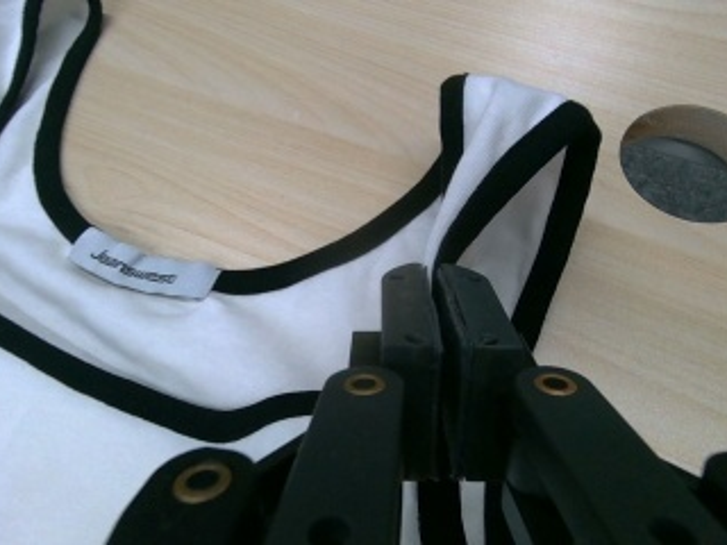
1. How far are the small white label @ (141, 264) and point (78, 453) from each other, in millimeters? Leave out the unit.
64
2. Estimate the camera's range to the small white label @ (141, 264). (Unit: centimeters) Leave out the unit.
17.8
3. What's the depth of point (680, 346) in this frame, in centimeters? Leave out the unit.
14.3
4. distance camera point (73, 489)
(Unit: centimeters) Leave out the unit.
14.9
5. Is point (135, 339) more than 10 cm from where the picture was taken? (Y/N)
Y
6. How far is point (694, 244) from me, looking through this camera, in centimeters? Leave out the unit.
15.5
